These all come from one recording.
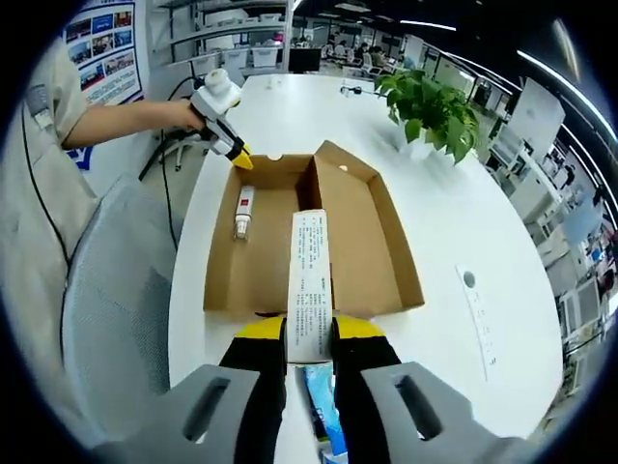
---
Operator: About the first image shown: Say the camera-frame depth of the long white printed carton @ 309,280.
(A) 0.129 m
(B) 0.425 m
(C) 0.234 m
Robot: (A) 0.129 m
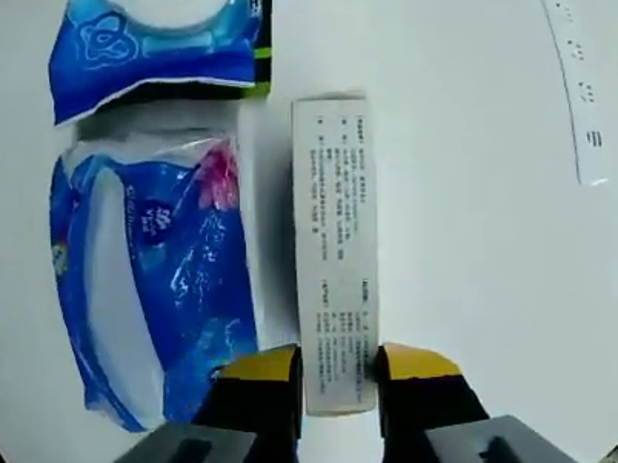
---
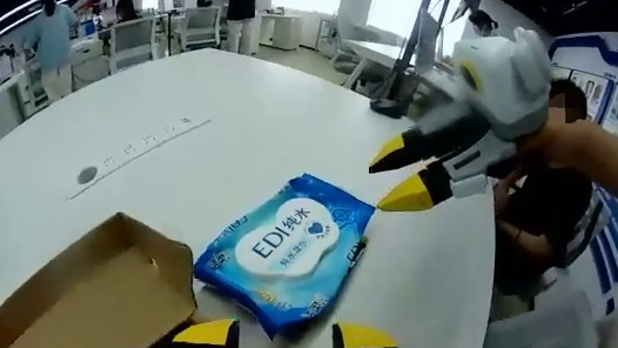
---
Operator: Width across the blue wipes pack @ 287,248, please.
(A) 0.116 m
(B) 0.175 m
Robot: (A) 0.116 m
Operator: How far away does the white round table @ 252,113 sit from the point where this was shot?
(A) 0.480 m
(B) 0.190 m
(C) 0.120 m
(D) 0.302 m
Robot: (A) 0.480 m
